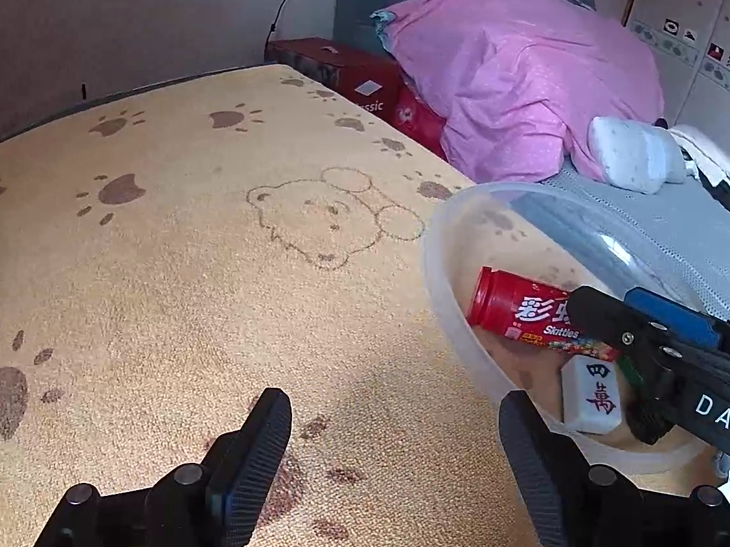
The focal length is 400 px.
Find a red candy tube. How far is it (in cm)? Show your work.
Position in the image: (523, 309)
Edges: (539, 345), (557, 287)
Span in the image = sqrt((557 - 539)**2 + (345 - 287)**2) = 61 px
True span ~ 3.3 cm
Distance = focal length * true span / span in the image = 400 * 3.3 / 61 = 21.6 cm
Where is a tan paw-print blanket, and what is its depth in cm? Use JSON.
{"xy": [156, 257], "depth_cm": 21.1}
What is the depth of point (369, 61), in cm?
122.7
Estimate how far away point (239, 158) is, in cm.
29.6
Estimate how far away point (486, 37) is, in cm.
101.7
